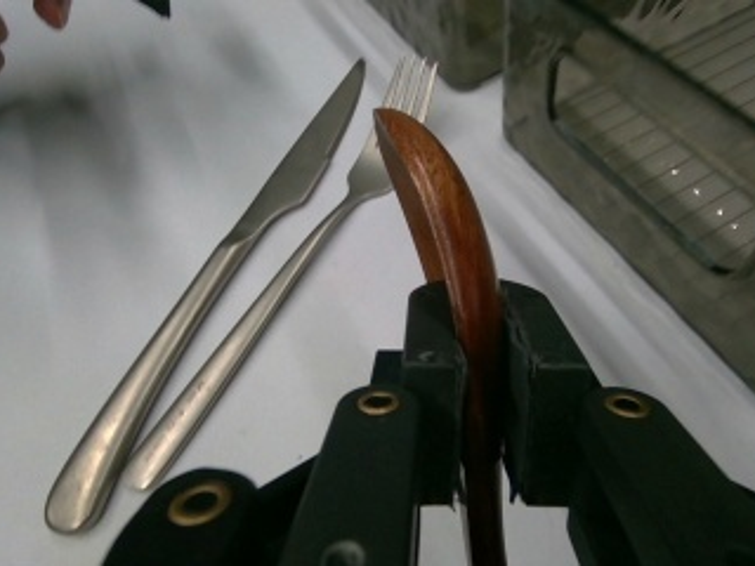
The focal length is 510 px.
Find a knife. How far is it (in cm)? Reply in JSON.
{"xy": [86, 477], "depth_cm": 16.2}
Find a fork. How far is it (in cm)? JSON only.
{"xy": [409, 88], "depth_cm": 23.0}
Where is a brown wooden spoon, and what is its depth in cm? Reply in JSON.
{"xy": [430, 187], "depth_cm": 8.6}
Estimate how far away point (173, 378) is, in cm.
18.1
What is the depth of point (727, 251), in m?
0.135
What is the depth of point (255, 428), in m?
0.168
